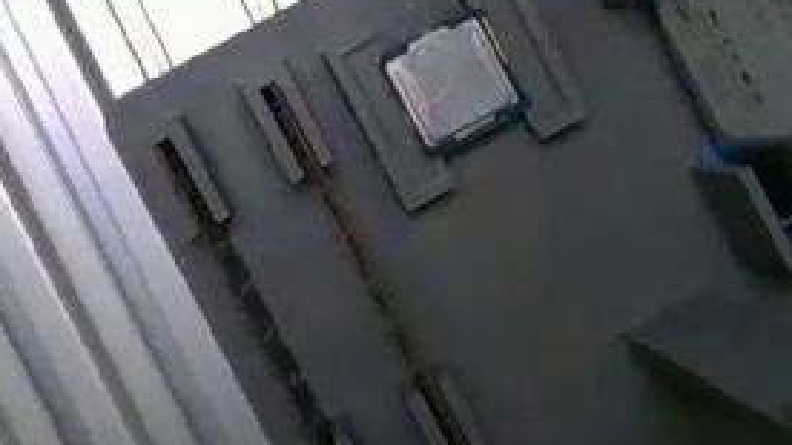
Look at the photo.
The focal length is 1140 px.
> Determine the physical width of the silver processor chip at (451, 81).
3.3 cm
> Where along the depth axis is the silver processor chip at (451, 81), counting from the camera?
34.9 cm
